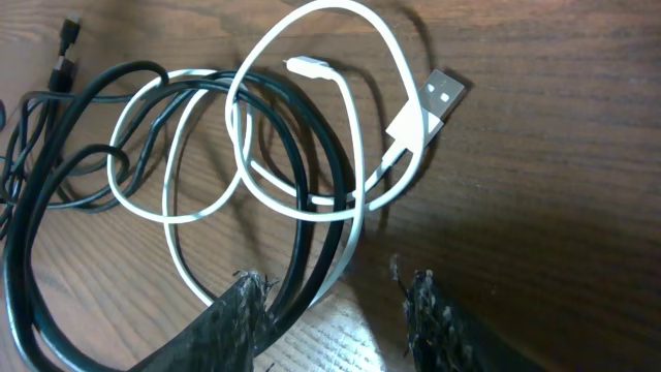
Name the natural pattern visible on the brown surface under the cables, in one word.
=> Woodgrain
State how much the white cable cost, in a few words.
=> Can't tell from the photo.
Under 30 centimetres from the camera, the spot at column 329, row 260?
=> Yes.
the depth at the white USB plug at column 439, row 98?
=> 10.8 centimetres.
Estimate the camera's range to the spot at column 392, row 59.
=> 12.4 centimetres.
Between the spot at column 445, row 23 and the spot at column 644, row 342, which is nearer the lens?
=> The spot at column 644, row 342.
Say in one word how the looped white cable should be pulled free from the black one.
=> Gently
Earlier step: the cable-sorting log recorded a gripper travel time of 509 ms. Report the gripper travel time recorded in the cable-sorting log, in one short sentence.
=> The recorded gripper travel time was 509 ms.
